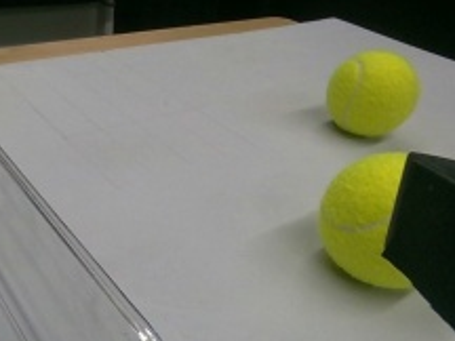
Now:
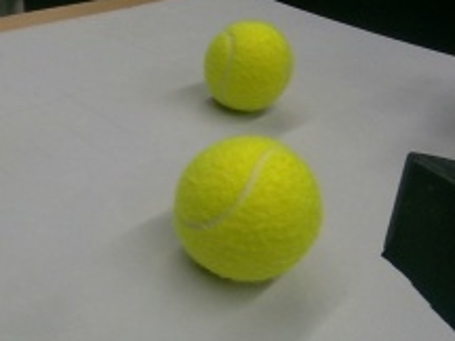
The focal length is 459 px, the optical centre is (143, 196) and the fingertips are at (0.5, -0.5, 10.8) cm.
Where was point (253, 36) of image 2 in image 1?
[384, 65]
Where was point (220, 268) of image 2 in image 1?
[364, 272]
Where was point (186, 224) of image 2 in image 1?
[337, 227]
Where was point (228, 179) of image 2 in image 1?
[387, 189]
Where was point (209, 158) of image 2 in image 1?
[365, 169]
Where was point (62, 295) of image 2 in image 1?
[212, 281]
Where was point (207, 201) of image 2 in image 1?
[364, 206]
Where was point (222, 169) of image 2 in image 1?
[380, 179]
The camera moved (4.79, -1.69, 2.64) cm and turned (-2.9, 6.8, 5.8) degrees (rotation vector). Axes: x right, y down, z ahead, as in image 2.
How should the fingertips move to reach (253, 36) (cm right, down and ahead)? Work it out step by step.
Same point in image 1: (384, 65)
Lens distortion: small
Without the rotation = (384, 65) rotated by (2.9, -6.8, -5.8) degrees = (307, 27)
Shift in x = 307 − 253 = 54 px
Pixels from centre = 307 − 143 = 164 px
Depth = (focal length × move right − pixels from centre × move ahead) ÷ shift = (459 × 4.79 − 164 × 2.64) ÷ 54 = (2198.61 − 432.96) ÷ 54 = 1765.65 ÷ 54 = 32.7 cm
Right of the camera = (x − centre x) × depth ÷ focal length = (253 − 143) × 32.7 ÷ 459 = 7.8 cm
Down from the camera = (y − centre y) × depth ÷ focal length = (36 − 196) × 32.7 ÷ 459 = -11.4 cm
Offset = (right, down, depth) − fingertips = (7.8, -11.4, 32.7) − (0.5, -0.5, 10.8) = (7.3, -10.9, 21.9) cm
Between the fingers? no
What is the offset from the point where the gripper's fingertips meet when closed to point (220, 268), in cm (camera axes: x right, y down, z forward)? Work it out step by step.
Same point in image 1: (364, 272)
Lens distortion: small
Without the rotation = (364, 272) rotated by (2.9, -6.8, -5.8) degrees = (304, 226)
Shift in x = 304 − 220 = 84 px
Pixels from centre = 304 − 143 = 161 px
Depth = (focal length × move right − pixels from centre × move ahead) ÷ shift = (459 × 4.79 − 161 × 2.64) ÷ 84 = (2198.61 − 425.04) ÷ 84 = 1773.57 ÷ 84 = 21.1 cm
Right of the camera = (x − centre x) × depth ÷ focal length = (220 − 143) × 21.1 ÷ 459 = 3.5 cm
Down from the camera = (y − centre y) × depth ÷ focal length = (268 − 196) × 21.1 ÷ 459 = 3.3 cm
Offset = (right, down, depth) − fingertips = (3.5, 3.3, 21.1) − (0.5, -0.5, 10.8) = (3.0, 3.8, 10.3) cm
Between the fingers? no
